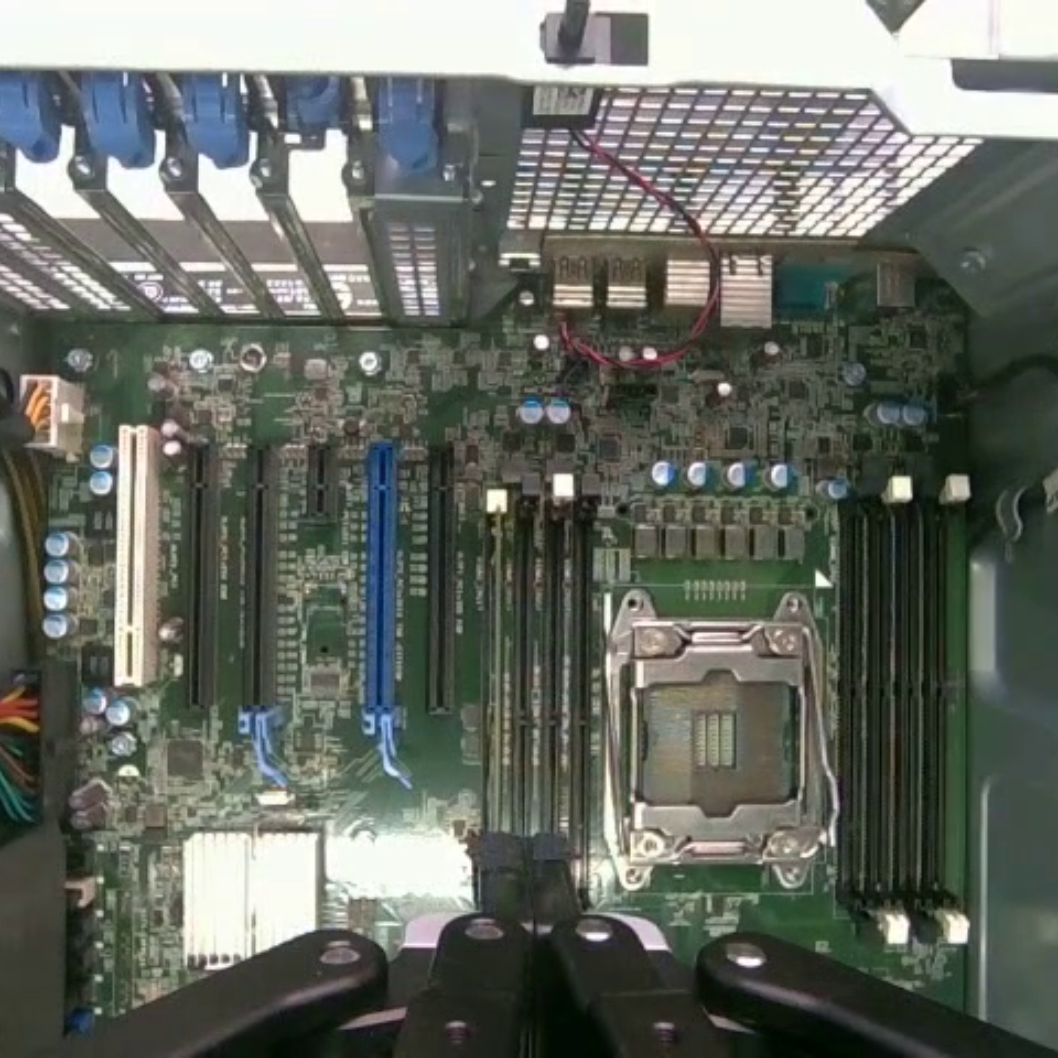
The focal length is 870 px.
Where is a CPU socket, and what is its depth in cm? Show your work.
Position in the image: (717, 776)
Opposite edges: (720, 620), (720, 862)
Span in pixels = 862 − 620 = 242 px
Real span ≈ 8.3 cm
Depth = focal length × real span ÷ span in pixels = 870 × 8.3 ÷ 242 = 29.8 cm
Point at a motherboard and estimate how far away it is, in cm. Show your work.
Position in the image: (415, 594)
Opposite edges: (56, 652), (964, 645)
Span in pixels = √((964 − 56)² + (652 − 645)²) = 908 px
Real span ≈ 31.6 cm
Depth = focal length × real span ÷ span in pixels = 870 × 31.6 ÷ 908 = 30.3 cm
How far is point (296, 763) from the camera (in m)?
0.298
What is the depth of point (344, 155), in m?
0.194
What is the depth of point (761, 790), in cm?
30.0
